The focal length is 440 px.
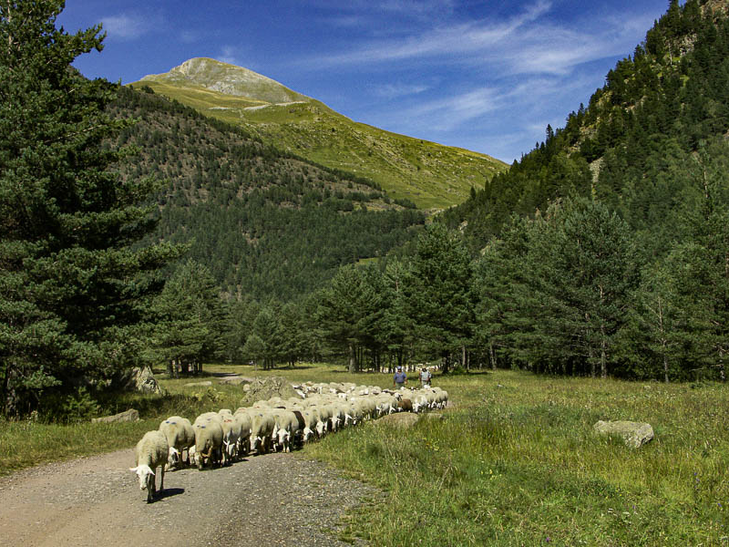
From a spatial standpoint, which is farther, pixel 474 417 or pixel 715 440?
pixel 474 417

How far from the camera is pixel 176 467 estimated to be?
33.6 ft

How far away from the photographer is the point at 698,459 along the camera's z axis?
8861 mm

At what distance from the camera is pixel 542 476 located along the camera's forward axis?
337 inches

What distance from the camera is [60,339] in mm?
13809

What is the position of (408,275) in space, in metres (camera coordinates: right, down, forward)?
(4.35, 0.23, 43.13)

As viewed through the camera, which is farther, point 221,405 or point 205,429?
point 221,405

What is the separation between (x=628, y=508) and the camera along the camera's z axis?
693 centimetres

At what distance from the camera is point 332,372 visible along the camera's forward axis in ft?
199

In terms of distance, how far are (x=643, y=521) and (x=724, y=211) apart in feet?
100

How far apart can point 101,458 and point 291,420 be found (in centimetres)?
487

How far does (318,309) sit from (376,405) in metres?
40.8

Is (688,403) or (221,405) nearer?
(688,403)

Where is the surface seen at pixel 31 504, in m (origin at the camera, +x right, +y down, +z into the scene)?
(-5.68, 3.94, 7.40)

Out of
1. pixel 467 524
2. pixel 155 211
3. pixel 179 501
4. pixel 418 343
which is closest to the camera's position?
pixel 467 524

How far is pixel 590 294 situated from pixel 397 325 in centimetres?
1833

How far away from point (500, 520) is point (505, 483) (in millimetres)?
1745

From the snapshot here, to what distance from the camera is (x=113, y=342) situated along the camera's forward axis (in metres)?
15.2

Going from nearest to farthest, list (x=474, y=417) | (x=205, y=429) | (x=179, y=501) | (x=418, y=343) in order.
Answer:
1. (x=179, y=501)
2. (x=205, y=429)
3. (x=474, y=417)
4. (x=418, y=343)

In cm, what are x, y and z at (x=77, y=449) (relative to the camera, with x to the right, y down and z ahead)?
(-775, 475, 1170)

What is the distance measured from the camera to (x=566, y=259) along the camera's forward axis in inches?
1395

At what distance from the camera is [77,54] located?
681 inches

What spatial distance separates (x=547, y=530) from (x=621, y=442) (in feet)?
18.1
